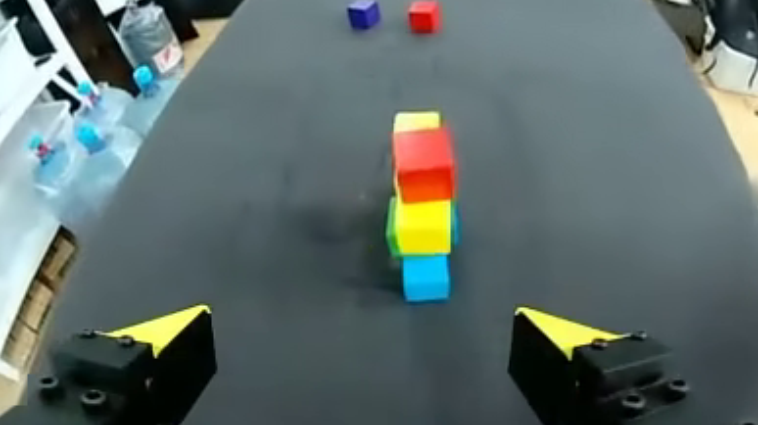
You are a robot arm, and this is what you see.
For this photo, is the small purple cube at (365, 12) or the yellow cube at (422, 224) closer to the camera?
The yellow cube.
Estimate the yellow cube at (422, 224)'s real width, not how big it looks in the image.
0.033 metres.
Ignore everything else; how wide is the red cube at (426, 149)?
0.031 metres.
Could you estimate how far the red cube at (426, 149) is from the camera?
0.219 metres.
